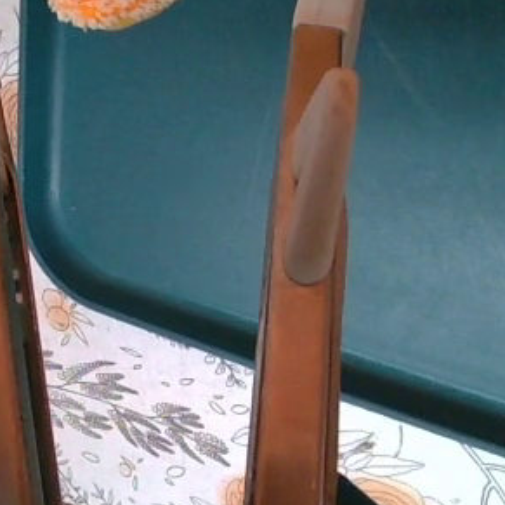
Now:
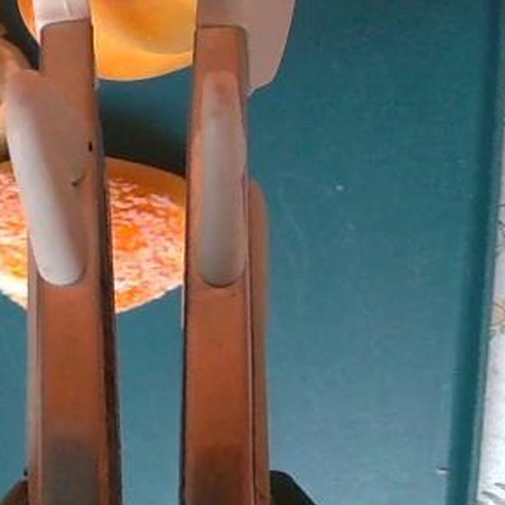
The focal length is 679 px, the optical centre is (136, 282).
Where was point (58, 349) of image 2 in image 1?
moved
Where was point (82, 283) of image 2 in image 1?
moved
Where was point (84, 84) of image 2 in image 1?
moved
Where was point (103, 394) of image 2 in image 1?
on the gripper
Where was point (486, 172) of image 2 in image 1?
out of view
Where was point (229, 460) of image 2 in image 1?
moved
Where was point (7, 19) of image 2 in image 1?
out of view
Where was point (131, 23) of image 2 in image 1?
out of view
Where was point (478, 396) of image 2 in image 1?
out of view
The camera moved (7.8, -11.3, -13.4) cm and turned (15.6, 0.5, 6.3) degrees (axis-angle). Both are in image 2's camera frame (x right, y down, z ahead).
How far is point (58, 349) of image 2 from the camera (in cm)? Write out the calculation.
Match in image 1: it moved, so can't triangulate
Depth ~ 7.6 cm
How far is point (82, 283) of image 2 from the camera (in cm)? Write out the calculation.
Match in image 1: it moved, so can't triangulate
Depth ~ 7.8 cm
